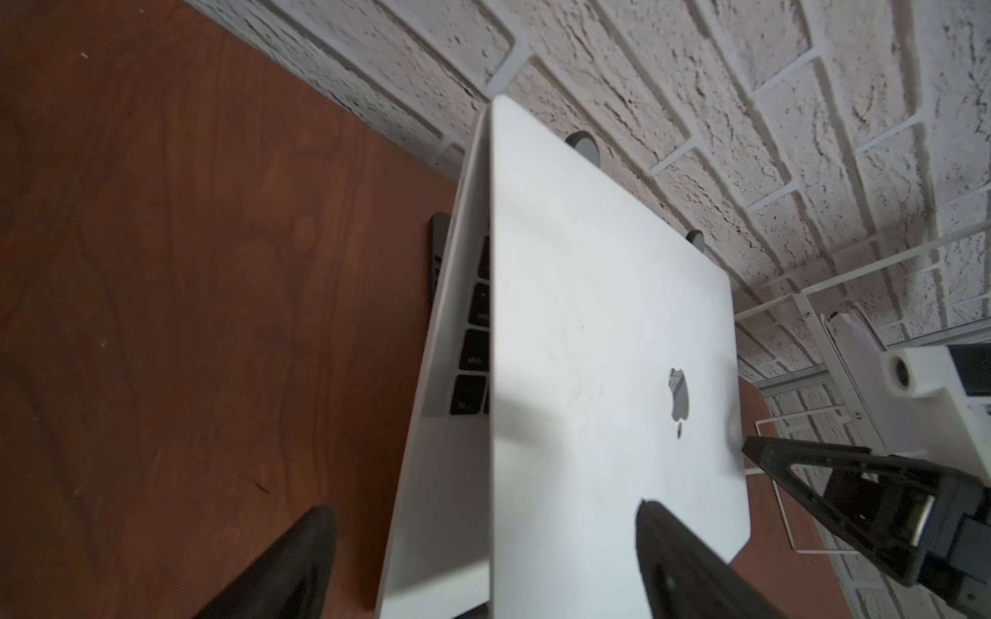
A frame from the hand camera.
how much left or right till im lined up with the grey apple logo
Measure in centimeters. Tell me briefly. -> Approximately 11.6 cm to the right.
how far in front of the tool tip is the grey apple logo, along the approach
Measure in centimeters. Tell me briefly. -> Something like 11.1 cm.
